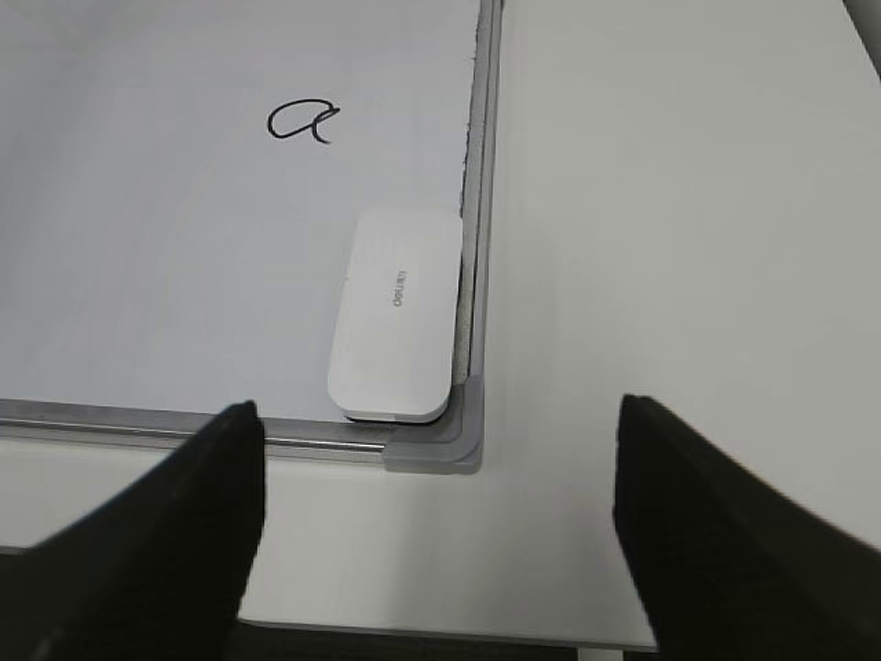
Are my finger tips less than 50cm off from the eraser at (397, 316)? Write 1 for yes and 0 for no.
1

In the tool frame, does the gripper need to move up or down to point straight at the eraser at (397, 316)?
down

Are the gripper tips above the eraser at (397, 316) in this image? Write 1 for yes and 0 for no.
0

